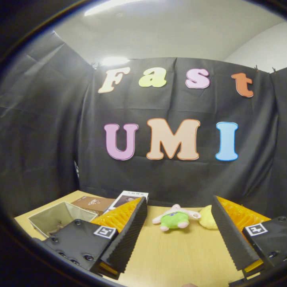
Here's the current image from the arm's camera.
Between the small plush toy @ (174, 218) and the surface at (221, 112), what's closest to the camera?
small plush toy @ (174, 218)
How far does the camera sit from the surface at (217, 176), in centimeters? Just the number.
79.4
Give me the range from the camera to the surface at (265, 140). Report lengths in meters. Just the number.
0.664
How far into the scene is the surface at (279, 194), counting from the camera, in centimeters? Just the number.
47.5
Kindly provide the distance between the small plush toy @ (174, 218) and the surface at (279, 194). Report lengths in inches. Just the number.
32.9
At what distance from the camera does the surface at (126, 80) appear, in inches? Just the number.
40.2
